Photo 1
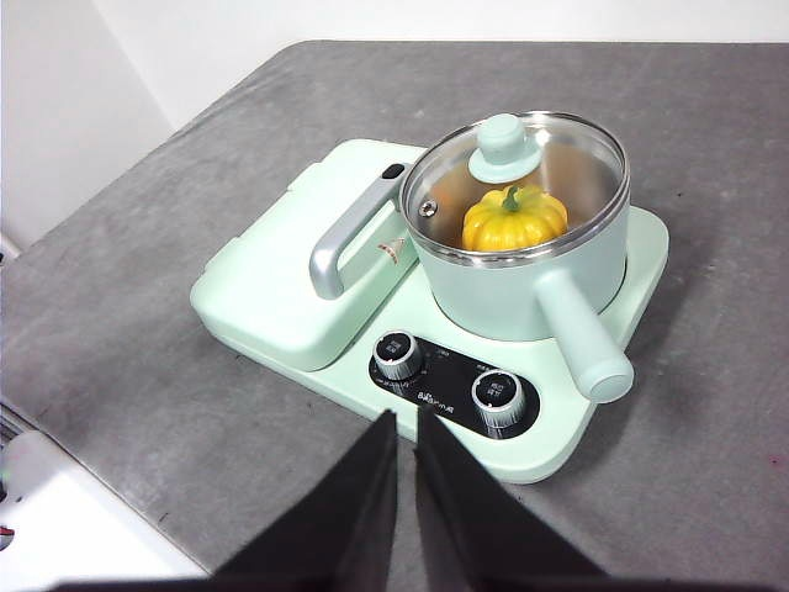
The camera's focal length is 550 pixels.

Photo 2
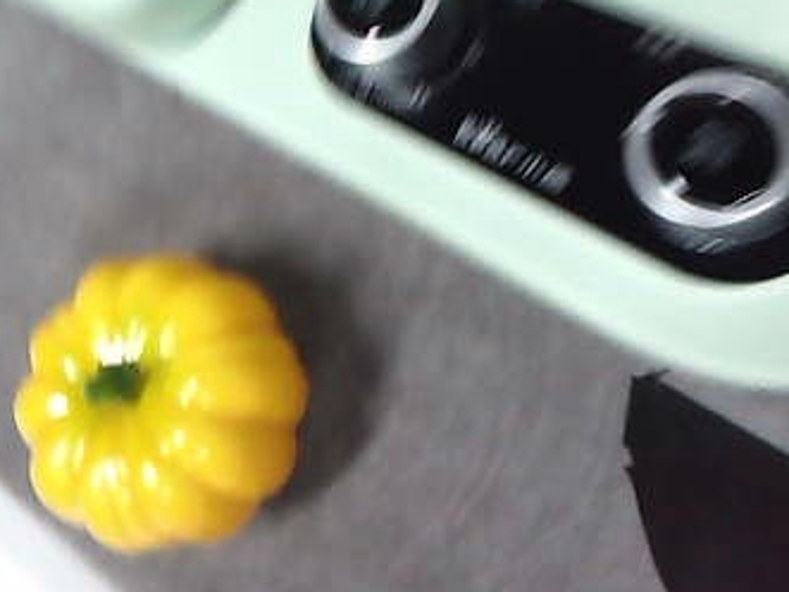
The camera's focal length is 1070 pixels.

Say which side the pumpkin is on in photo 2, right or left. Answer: left
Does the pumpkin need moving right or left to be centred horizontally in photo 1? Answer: left
